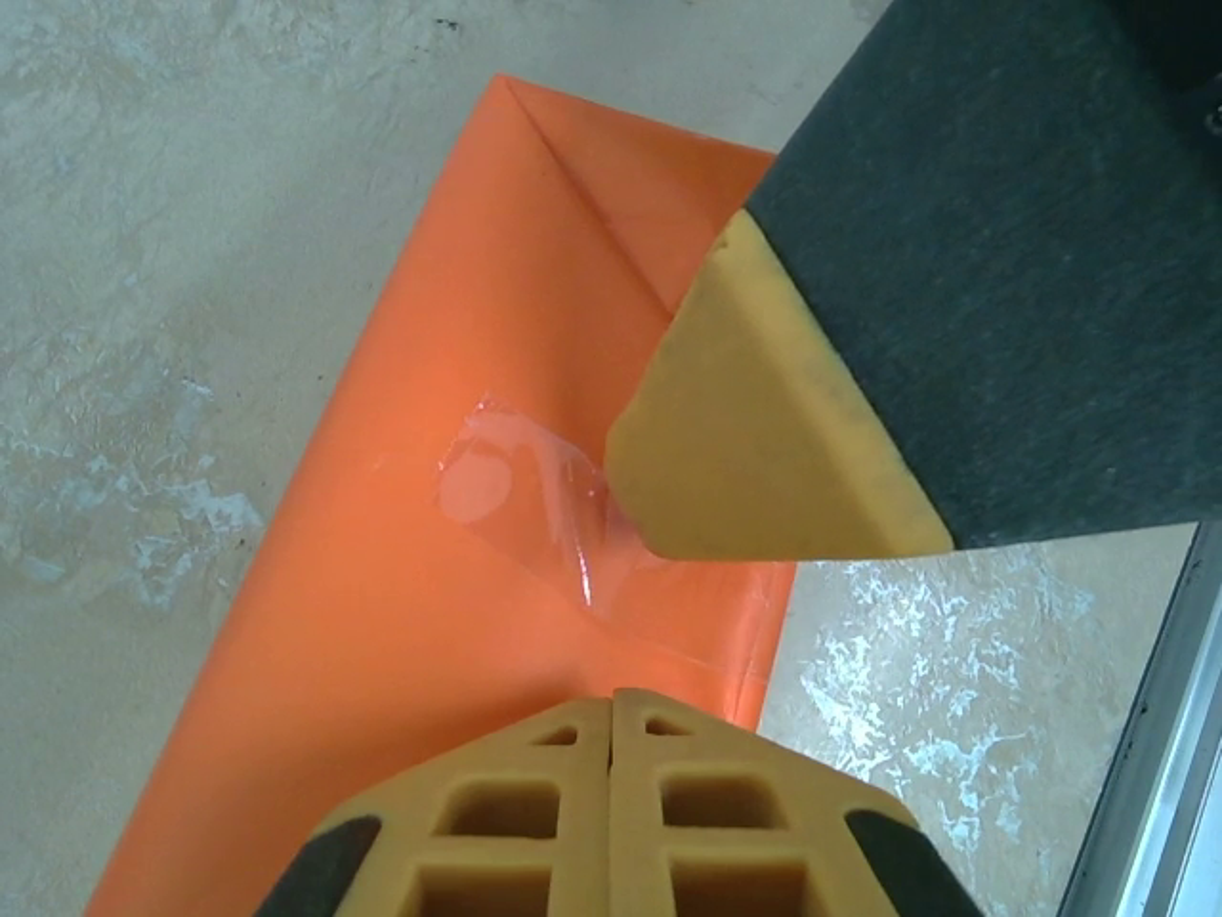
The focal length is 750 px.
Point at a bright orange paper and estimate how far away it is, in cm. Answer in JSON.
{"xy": [388, 635], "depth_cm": 9.2}
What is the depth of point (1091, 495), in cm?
5.8
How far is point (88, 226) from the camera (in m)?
0.26
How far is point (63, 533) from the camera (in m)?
0.23
